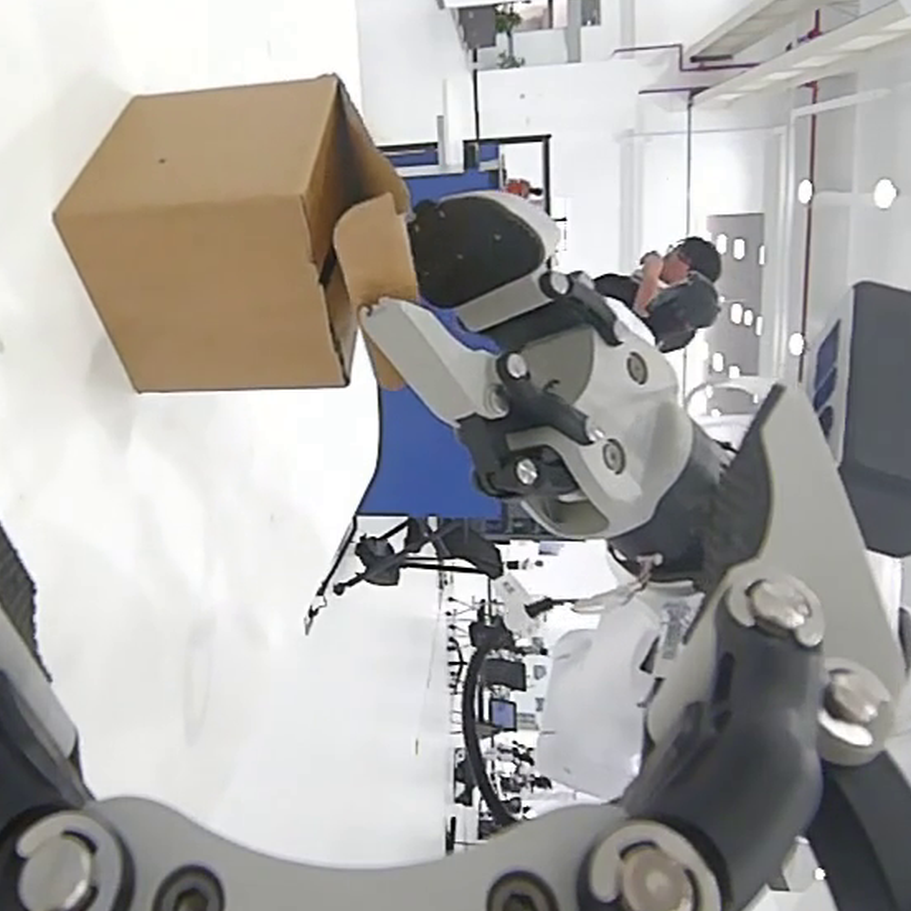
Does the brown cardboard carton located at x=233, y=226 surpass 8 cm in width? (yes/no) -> Yes
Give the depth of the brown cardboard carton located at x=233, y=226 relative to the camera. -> 0.234 m
